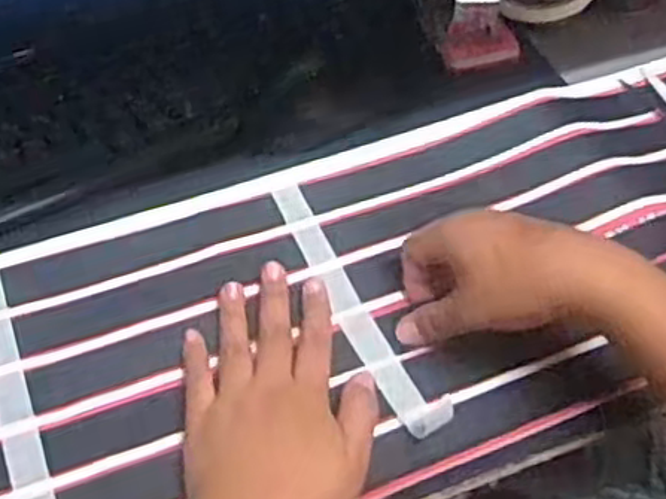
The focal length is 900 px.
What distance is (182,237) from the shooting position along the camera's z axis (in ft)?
1.845

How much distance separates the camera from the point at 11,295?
515 mm

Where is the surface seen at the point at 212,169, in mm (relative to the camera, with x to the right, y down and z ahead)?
(-80, -54, 589)

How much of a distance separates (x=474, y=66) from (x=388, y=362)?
0.254 m

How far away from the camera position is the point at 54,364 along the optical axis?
0.497 meters

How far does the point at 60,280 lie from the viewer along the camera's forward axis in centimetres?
53.1

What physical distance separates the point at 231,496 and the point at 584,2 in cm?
43.7

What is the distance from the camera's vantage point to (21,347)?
49.7 cm

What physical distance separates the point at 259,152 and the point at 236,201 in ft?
0.139

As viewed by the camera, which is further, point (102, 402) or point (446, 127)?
point (446, 127)

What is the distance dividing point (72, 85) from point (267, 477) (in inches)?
11.29

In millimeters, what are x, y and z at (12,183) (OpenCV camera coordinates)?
(-201, -41, 553)

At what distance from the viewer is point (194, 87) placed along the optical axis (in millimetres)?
585

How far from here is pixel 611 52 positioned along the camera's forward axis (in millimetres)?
672

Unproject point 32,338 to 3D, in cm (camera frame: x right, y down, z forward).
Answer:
(-16.8, 4.9, 50.3)

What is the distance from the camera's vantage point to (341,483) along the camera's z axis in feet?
1.446

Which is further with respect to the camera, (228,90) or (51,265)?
(228,90)

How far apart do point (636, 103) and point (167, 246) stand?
0.354 metres

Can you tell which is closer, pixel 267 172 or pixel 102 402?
pixel 102 402

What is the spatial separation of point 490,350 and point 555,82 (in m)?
0.239

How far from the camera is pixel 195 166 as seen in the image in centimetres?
58.6
